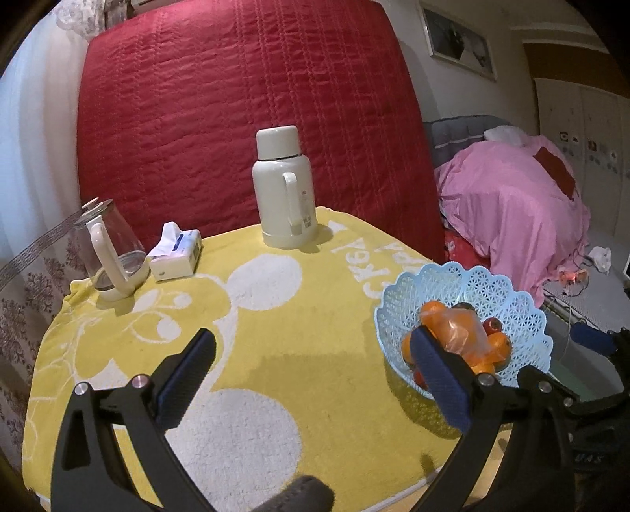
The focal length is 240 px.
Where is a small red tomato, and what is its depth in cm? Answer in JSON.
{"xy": [493, 326], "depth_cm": 22.2}
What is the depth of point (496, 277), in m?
0.260
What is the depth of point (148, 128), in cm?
73.1
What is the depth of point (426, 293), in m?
0.295
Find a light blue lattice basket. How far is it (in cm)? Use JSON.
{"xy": [447, 283], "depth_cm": 29.5}
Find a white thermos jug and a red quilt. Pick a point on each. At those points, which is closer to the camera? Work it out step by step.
White thermos jug: pixel (283, 180), depth ≈ 42.7 cm
Red quilt: pixel (180, 86), depth ≈ 72.3 cm
Compare the depths: 42.7 < 72.3
Answer: white thermos jug
